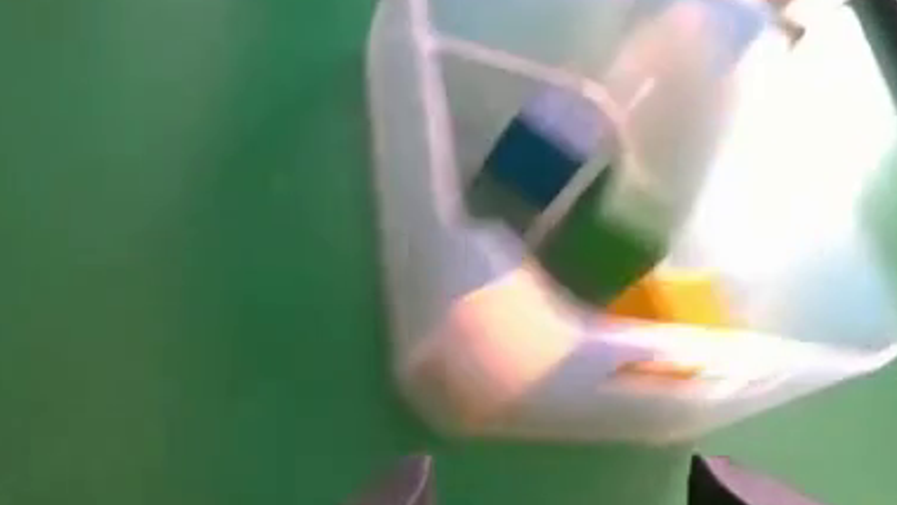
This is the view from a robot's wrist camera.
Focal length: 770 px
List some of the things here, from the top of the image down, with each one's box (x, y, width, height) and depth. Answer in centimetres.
blue block: [484, 87, 127, 125]; 29.1 cm
green block: [538, 172, 135, 135]; 27.0 cm
green block: [465, 175, 78, 61]; 28.8 cm
orange block: [418, 264, 163, 161]; 19.7 cm
orange block: [607, 269, 129, 59]; 25.8 cm

